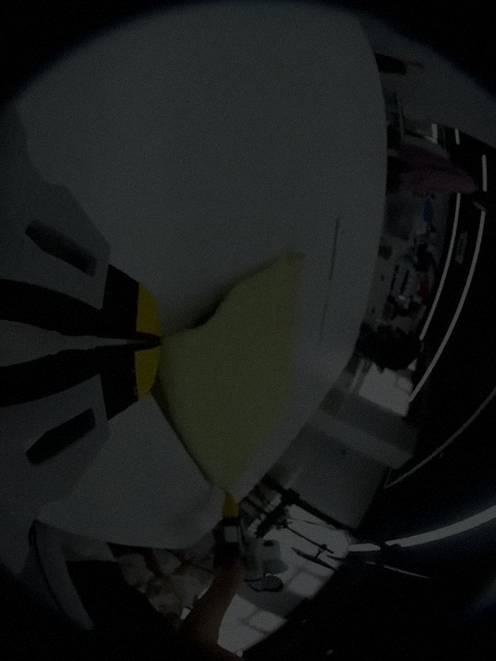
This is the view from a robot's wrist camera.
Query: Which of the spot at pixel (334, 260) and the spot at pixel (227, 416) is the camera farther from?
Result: spot at pixel (334, 260)
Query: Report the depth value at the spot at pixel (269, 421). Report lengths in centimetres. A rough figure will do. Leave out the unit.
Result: 40
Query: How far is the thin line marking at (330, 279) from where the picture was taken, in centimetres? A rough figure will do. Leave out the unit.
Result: 39
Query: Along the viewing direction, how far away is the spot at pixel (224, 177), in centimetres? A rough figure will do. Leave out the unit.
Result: 13
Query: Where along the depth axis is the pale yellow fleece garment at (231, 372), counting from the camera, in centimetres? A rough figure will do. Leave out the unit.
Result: 23
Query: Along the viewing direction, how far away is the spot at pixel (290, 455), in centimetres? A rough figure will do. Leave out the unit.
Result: 446
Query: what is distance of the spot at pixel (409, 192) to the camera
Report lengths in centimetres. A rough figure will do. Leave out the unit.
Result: 129
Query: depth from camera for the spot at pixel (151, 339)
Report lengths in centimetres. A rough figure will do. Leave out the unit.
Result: 11
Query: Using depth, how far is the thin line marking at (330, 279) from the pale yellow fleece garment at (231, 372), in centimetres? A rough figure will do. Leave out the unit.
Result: 27
